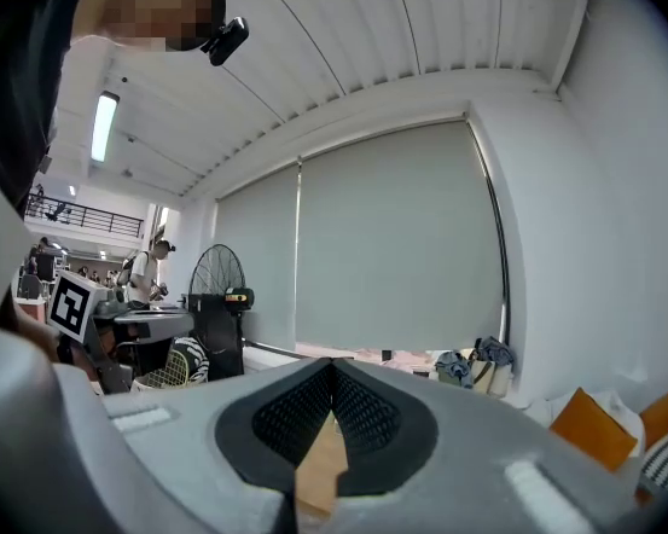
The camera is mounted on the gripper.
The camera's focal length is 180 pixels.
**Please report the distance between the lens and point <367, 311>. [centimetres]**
approximately 134.4 centimetres

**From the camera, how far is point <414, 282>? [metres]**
approximately 1.223 metres

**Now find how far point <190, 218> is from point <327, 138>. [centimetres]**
approximately 241.3 centimetres

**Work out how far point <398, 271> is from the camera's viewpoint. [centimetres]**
approximately 127.9 centimetres

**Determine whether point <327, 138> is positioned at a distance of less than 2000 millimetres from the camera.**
yes

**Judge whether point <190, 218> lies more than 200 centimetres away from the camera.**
yes

